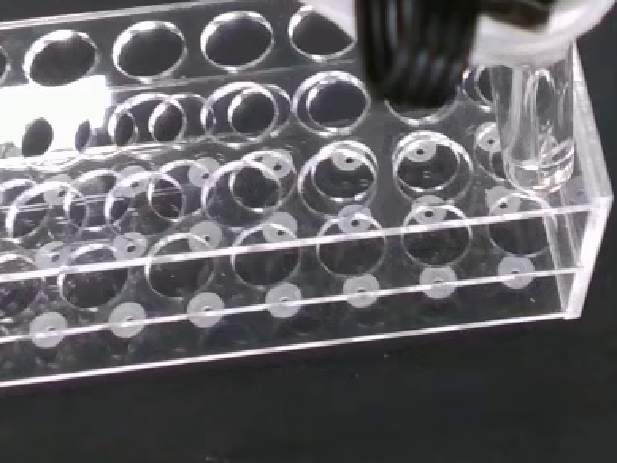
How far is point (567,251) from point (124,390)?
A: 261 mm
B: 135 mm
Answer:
B
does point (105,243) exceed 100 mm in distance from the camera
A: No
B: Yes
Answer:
B
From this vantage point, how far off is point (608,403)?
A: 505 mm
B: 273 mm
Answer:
B
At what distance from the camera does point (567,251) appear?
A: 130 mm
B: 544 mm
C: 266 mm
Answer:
C
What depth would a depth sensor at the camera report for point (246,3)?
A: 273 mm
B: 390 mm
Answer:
A
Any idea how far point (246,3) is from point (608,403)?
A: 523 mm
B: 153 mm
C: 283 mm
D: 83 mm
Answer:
B
